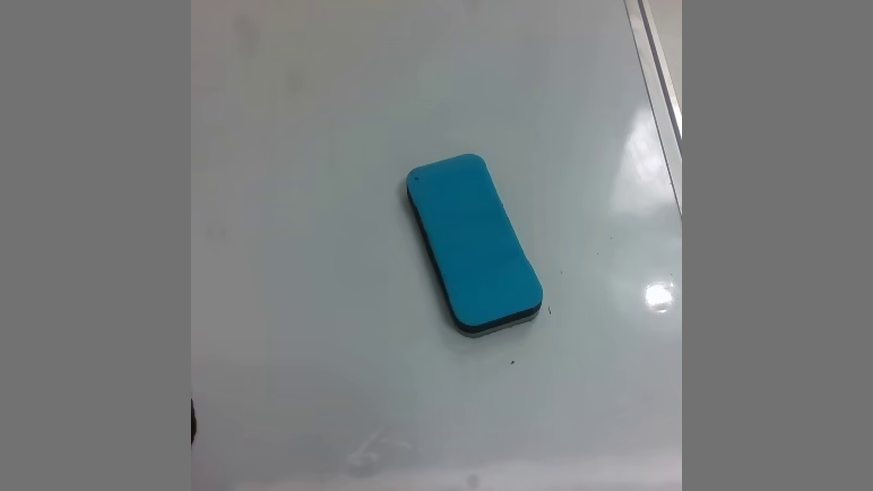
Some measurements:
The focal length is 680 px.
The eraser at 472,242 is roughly 5.0 cm across.
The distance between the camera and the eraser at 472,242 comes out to 38.6 cm.
